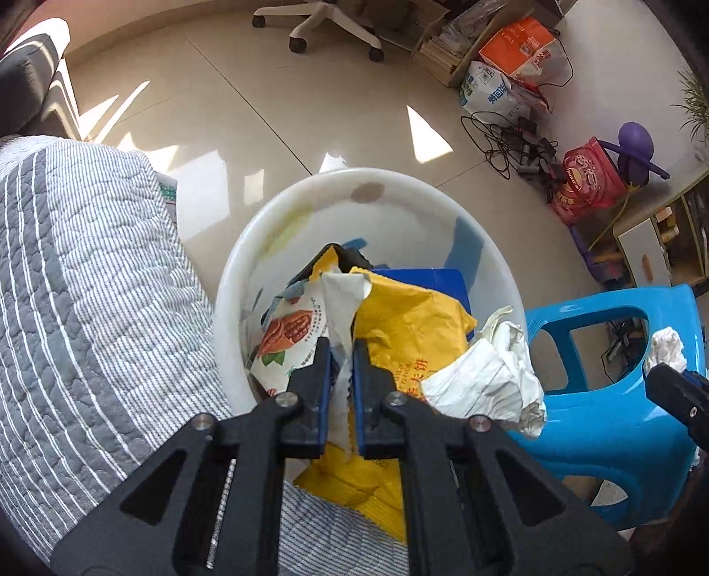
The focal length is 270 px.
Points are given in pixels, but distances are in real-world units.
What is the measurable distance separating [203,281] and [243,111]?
1.409ft

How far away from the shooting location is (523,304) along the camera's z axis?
23.82 inches

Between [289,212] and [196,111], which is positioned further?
[196,111]

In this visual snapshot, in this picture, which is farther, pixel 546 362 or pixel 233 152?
pixel 546 362

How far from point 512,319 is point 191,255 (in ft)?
1.464

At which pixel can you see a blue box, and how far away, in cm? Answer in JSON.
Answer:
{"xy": [439, 279], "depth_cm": 16.3}

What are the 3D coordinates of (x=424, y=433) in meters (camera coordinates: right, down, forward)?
(0.022, 0.042, 0.062)

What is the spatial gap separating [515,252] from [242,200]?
0.703 metres

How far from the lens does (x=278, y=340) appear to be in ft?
0.398

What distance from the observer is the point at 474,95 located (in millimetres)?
826

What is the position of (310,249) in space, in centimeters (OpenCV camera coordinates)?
(-1.9, -1.8, 16.5)

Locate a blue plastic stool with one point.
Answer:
[612,399]

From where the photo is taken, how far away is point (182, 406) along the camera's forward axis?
0.371 feet

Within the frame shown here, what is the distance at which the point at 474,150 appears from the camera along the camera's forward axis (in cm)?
76.7

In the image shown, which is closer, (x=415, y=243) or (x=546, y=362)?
(x=415, y=243)

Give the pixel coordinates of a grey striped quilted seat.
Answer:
(89,288)

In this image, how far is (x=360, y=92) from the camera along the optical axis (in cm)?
69.0

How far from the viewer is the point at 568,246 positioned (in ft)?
2.667

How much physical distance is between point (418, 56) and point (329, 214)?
1.273 m

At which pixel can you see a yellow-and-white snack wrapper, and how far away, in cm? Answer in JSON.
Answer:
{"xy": [399, 324], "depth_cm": 12.3}

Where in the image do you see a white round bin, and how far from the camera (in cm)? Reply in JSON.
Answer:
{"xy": [248, 248], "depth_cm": 11.2}

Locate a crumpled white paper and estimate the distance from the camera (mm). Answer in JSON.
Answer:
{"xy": [488, 377], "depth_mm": 92}

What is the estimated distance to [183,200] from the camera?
0.427 metres
